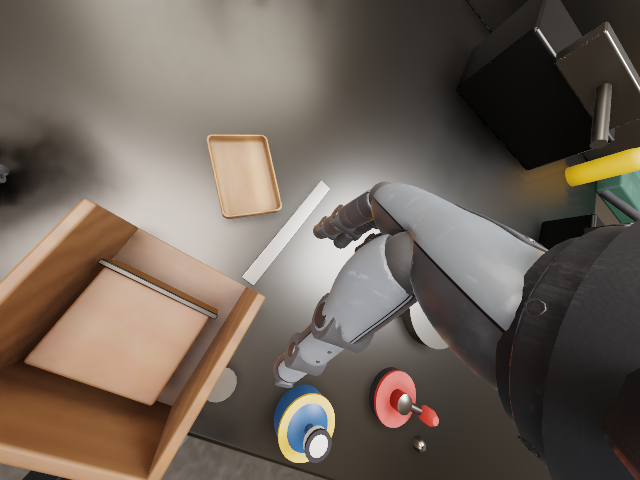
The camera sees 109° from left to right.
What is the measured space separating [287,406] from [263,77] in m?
0.587

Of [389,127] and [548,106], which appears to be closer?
[389,127]

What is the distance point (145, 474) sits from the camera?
0.212 meters

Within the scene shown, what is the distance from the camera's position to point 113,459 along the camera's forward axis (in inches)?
8.25

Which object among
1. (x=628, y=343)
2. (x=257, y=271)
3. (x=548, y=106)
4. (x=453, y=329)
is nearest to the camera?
(x=628, y=343)

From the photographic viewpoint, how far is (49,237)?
7.95 inches

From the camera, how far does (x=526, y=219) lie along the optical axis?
0.765m

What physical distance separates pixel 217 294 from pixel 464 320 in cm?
37.2

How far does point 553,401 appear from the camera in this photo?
3.8 centimetres

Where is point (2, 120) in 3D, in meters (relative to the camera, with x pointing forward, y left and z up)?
(0.293, 0.406, 0.153)

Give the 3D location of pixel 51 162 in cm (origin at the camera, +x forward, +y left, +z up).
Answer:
(30.6, 35.9, 10.4)

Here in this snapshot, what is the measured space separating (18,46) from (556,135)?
1.157m

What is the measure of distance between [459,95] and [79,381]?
1020 millimetres

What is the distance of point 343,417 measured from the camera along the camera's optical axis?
0.423 m

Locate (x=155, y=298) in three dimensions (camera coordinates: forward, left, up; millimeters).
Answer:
(284, 204, -72)

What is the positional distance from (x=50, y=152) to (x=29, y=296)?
216 millimetres

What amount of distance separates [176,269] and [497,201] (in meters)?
0.867

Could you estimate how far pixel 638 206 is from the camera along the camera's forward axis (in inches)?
39.29

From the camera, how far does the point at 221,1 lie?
0.432 m

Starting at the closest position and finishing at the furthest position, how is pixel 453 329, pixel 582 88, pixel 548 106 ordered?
pixel 453 329, pixel 582 88, pixel 548 106

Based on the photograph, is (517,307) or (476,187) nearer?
(517,307)

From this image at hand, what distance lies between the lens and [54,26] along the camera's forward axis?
326mm

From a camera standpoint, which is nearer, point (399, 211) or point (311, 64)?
point (399, 211)
